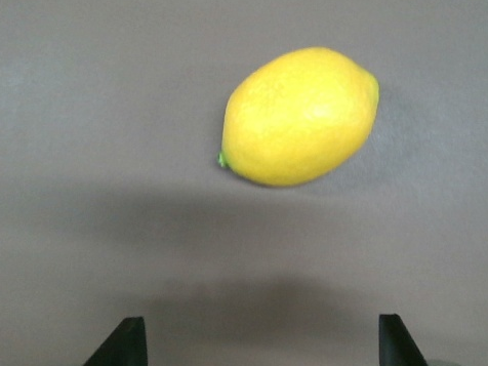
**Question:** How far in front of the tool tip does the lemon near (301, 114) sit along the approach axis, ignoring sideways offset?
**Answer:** roughly 2.5 centimeters

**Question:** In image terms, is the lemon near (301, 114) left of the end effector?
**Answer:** no

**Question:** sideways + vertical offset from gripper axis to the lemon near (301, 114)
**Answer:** right 1.7 centimeters and up 8.6 centimeters

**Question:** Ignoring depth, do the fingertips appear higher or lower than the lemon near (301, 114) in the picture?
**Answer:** lower

